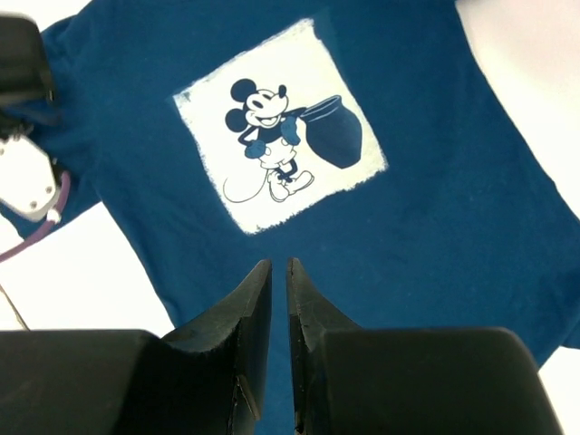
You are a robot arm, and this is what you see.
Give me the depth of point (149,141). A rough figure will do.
around 397 millimeters

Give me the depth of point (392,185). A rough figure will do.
around 367 millimeters

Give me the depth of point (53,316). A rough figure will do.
around 411 millimeters

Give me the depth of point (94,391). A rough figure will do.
around 30 millimeters

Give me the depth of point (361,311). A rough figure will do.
around 369 millimeters

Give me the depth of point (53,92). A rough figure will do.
around 309 millimeters

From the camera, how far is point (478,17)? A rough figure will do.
around 362 millimeters

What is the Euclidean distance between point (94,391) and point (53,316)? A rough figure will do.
around 471 millimeters

